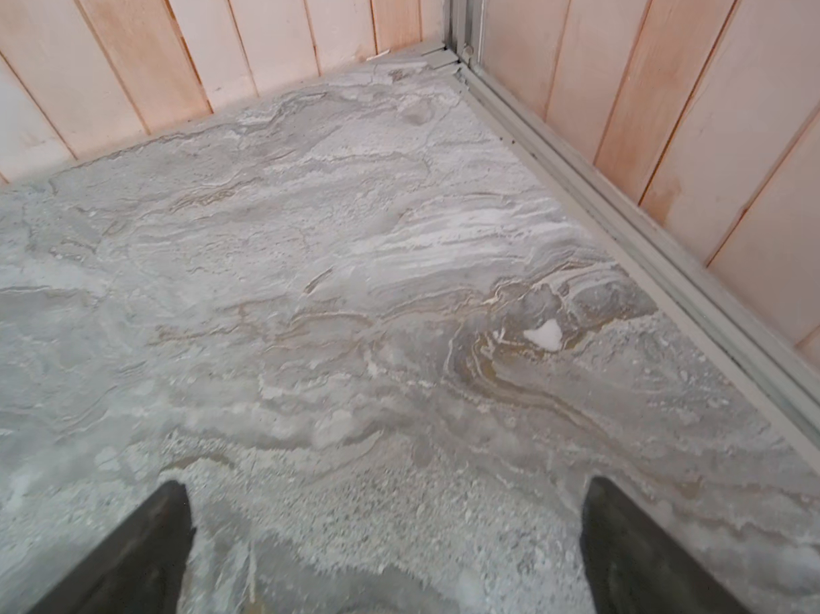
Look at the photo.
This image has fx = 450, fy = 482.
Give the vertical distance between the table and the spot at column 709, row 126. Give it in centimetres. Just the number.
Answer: 5.5
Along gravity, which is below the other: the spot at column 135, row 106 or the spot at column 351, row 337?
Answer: spot at column 351, row 337
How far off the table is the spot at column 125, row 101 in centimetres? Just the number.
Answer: 3.3
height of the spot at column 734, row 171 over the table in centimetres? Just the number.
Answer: 4.0
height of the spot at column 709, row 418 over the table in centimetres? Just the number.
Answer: 0.0
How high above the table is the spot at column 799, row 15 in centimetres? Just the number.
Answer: 12.6
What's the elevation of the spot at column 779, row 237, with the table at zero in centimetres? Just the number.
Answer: 2.1
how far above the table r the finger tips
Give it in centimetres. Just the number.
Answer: 14.2
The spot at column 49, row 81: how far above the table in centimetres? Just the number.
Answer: 6.7
